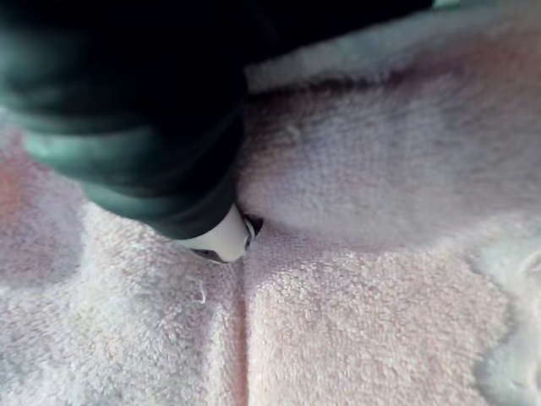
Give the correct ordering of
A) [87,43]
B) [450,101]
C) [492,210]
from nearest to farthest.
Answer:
[87,43]
[450,101]
[492,210]

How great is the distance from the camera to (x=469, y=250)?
12.8 cm

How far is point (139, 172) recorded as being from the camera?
0.198 feet

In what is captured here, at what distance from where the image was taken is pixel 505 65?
7.4 cm

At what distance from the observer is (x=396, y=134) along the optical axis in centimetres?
9.5

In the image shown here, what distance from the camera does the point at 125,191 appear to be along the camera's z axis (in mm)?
67

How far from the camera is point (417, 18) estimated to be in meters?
0.07

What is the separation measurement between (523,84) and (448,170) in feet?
0.11

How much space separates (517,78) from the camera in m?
0.07

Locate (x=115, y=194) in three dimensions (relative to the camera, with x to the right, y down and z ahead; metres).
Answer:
(-0.040, -0.005, 0.070)

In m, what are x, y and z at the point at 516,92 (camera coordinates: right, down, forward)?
(0.079, -0.038, 0.078)

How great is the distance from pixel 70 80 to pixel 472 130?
0.12m

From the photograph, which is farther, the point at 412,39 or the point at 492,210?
the point at 492,210

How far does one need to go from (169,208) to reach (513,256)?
159mm

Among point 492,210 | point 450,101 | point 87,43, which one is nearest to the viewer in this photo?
point 87,43

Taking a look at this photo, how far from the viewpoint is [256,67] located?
8.0cm

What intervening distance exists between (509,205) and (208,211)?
0.404ft

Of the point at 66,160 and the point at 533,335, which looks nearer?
the point at 66,160

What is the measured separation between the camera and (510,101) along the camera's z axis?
3.17 inches

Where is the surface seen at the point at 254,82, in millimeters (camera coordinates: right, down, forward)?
(-3, -44, 85)

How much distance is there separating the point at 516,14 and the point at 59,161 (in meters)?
0.12

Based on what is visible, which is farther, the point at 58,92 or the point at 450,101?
the point at 450,101
